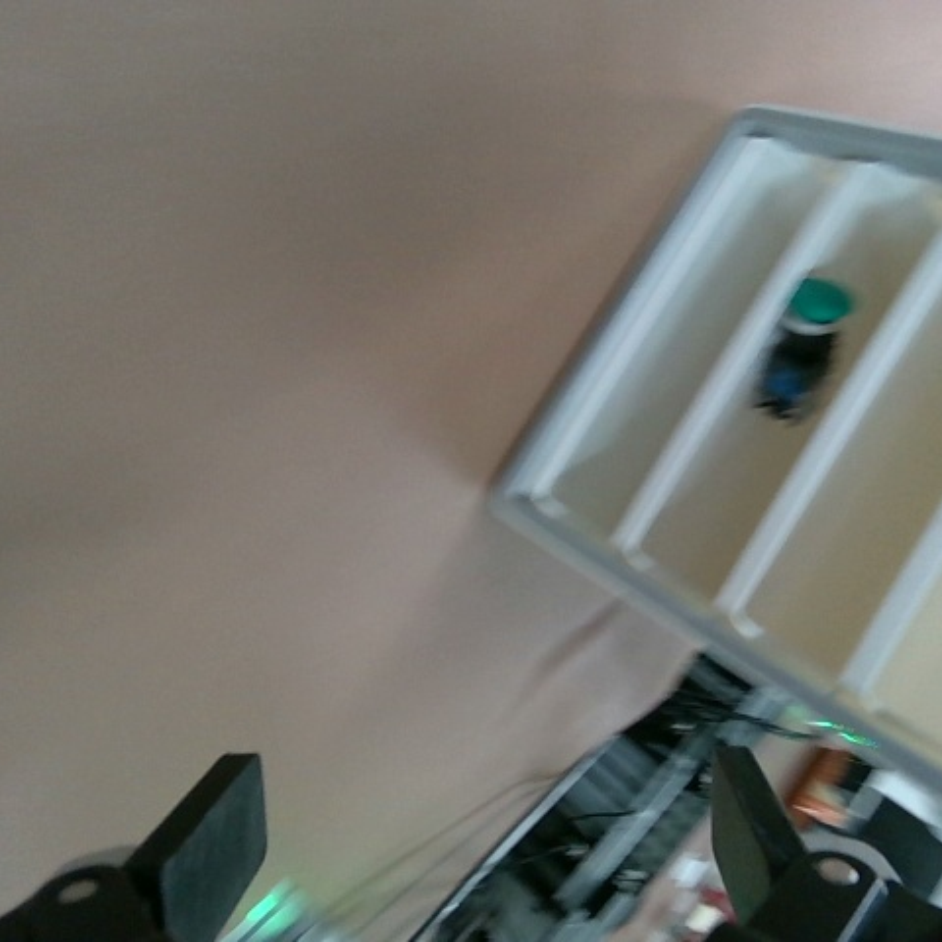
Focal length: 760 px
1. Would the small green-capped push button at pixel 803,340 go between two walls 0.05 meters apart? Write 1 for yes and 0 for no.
1
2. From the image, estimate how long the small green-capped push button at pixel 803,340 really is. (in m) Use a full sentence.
The object referred to as the small green-capped push button at pixel 803,340 is roughly 0.08 meters long.
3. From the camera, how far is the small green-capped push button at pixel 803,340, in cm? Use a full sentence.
The small green-capped push button at pixel 803,340 is at a depth of 42 centimeters.
